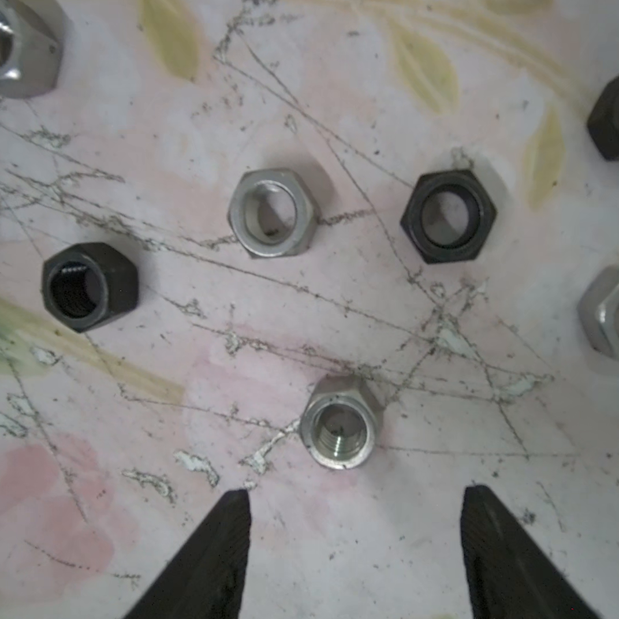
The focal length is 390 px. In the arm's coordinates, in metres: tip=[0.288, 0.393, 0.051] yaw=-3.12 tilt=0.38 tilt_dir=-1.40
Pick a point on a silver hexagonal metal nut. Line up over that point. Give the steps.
Silver hexagonal metal nut: at (340, 421)
Spot straight below the gripper: (359, 462)
Offset right in the image ≈ -0.006 m
Offset up in the image ≈ 0.008 m
Image right, in the arm's axes = (cos(yaw), sin(yaw)) = (cos(-3.12), sin(-3.12)) = (-1.000, -0.022)
Image up, in the arm's axes = (-sin(yaw), cos(yaw)) = (0.022, -1.000)
Move = offset right · image right + offset up · image up = -0.006 · (-1.000, -0.022) + 0.008 · (0.022, -1.000) = (0.006, -0.008) m
New position = tip + move = (0.288, 0.393) + (0.006, -0.008) = (0.294, 0.385) m
Length of the move = √(0.006² + (-0.008)²) = 0.010 m
Lined up before moving (within 0.02 m)? 0.010 < 0.02, so yes
